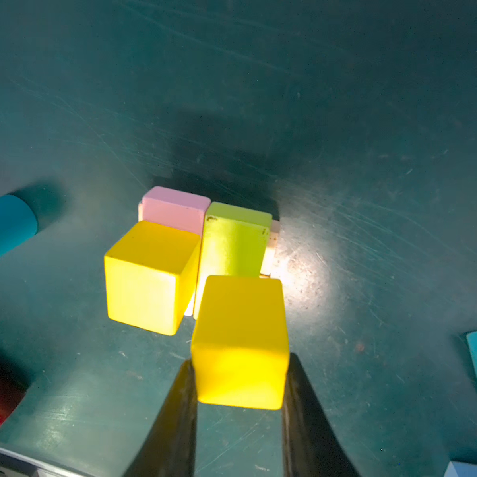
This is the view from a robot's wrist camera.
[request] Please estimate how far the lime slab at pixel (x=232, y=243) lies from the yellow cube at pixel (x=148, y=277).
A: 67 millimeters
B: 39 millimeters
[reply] B
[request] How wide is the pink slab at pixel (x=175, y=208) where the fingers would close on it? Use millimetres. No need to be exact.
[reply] 17 millimeters
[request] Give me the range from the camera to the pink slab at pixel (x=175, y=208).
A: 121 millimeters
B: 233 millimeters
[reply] A
